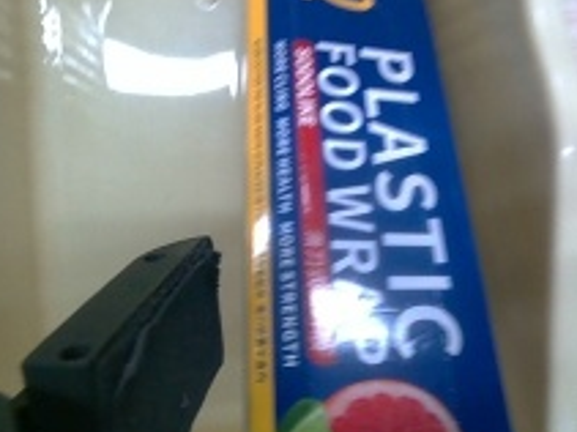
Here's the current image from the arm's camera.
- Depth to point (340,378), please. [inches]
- Estimated at 4.7 inches.
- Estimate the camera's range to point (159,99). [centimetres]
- Approximately 26.1 centimetres.
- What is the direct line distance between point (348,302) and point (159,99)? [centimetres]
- approx 16.5 centimetres
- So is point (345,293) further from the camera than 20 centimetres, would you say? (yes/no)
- no
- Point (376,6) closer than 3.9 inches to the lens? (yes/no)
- no
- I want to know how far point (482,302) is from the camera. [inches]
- The camera is 5.0 inches from point (482,302).
